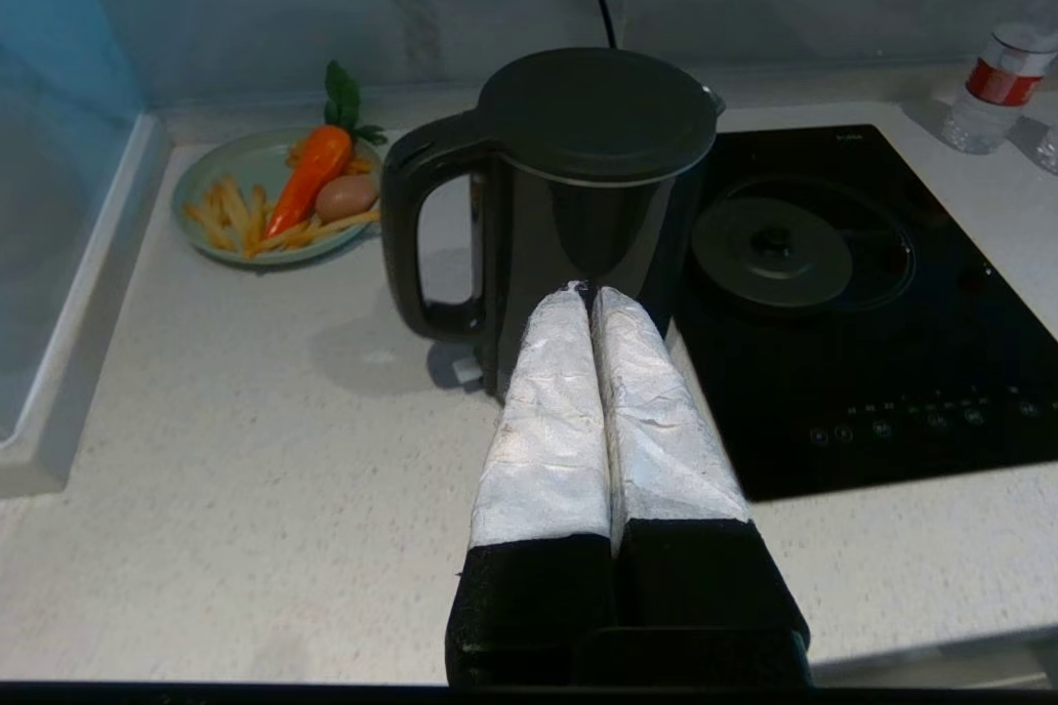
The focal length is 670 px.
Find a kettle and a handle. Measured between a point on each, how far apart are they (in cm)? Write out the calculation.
Kettle: pixel (580, 142), depth ~ 34.6 cm
Handle: pixel (443, 150), depth ~ 35.1 cm
Offset across the image ~ 7.2 cm
Depth offset = 35.1 - 34.6 = 0.5 cm
Distance = sqrt(offset across the image**2 + depth offset**2) = sqrt(7.2**2 + 0.5**2) = 7.2 cm
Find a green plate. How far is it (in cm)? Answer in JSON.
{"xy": [247, 158], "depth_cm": 67.7}
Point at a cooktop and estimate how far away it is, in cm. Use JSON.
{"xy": [885, 373], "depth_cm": 53.3}
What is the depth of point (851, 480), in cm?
47.2
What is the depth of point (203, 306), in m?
0.561
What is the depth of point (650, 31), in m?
0.716
